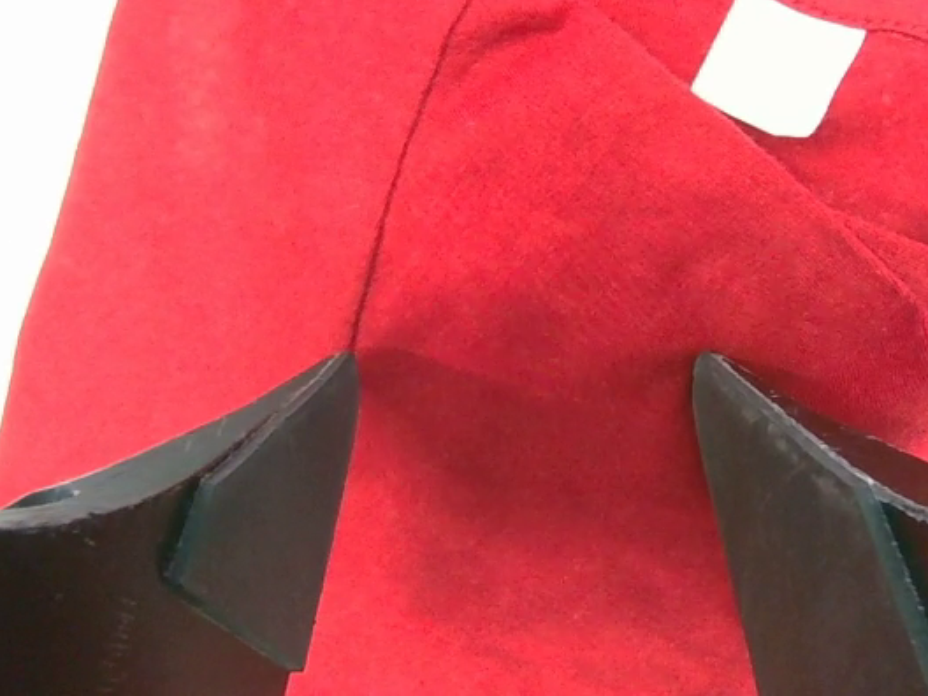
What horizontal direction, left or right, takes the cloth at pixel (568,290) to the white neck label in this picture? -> right
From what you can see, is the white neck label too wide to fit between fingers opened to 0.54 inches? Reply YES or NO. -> YES
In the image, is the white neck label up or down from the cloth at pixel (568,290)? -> up
